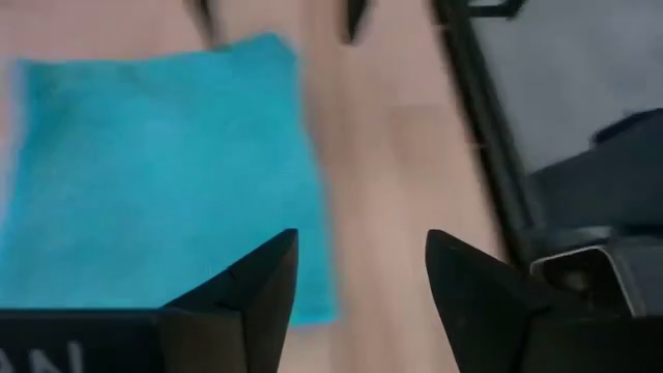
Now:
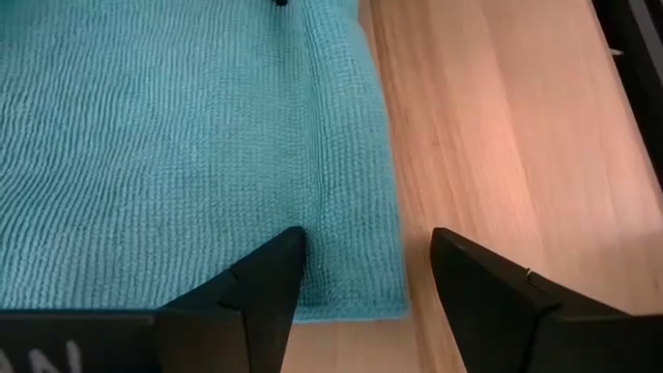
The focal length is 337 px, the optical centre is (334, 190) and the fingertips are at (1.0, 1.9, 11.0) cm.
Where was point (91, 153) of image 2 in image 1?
[117, 215]
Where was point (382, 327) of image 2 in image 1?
[315, 334]
